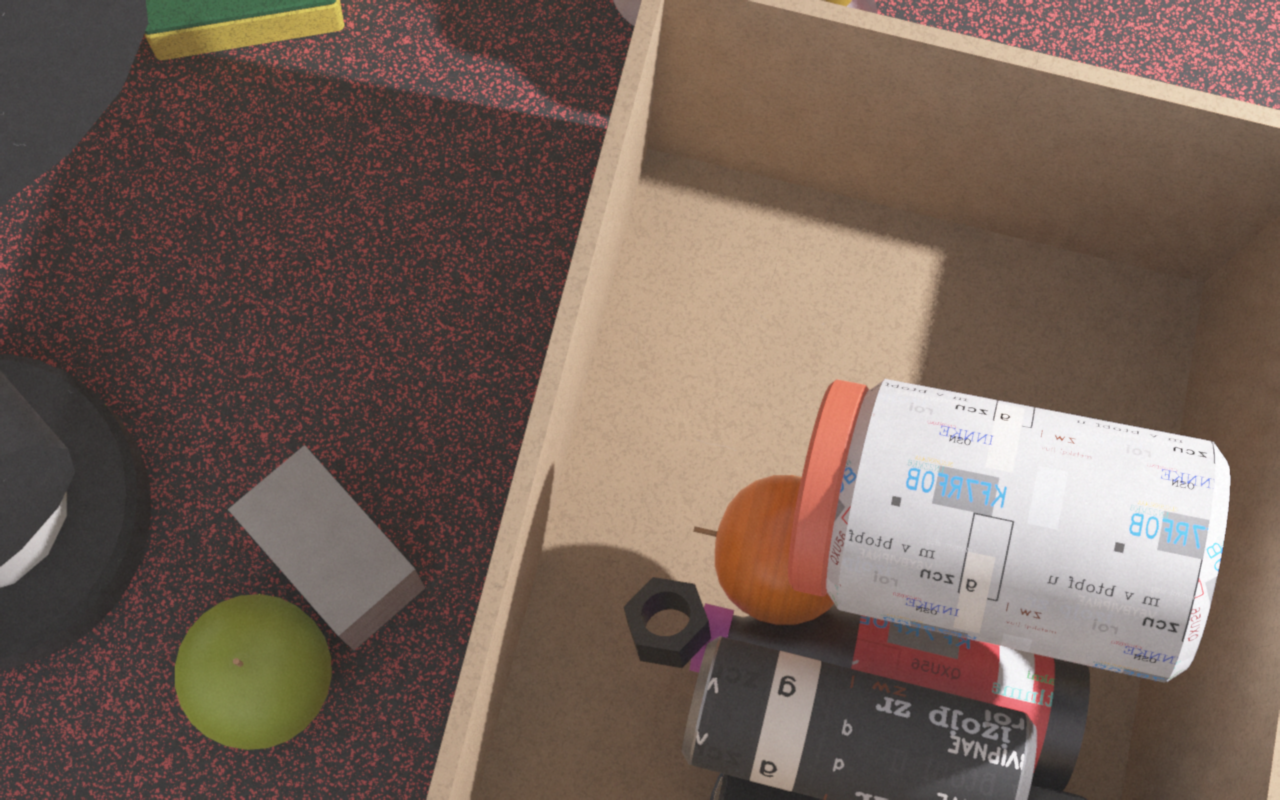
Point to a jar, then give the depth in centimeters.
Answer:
(1011, 525), 58.4 centimeters

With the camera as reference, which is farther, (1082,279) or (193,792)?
(1082,279)

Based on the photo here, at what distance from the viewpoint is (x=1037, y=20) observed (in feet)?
2.851

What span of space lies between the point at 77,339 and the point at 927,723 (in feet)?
1.441

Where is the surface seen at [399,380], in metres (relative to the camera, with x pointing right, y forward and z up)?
(-0.116, 0.804, 0.009)

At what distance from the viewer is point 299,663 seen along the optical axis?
71.4cm

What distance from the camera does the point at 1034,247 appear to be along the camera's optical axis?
2.732 ft

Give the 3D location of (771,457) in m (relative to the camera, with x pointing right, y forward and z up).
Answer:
(0.063, 0.799, -0.027)

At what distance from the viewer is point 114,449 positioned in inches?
29.68

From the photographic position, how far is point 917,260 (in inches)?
32.61

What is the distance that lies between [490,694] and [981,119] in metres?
0.322

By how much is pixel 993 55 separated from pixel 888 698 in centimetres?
26.0

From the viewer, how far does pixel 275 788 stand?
752 mm

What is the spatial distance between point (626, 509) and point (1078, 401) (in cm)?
22.6

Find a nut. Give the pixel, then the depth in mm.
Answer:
(667, 599), 717 mm

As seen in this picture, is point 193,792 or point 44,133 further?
point 193,792

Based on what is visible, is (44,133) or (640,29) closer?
(44,133)

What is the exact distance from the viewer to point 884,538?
594 mm

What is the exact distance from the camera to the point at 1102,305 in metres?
0.826
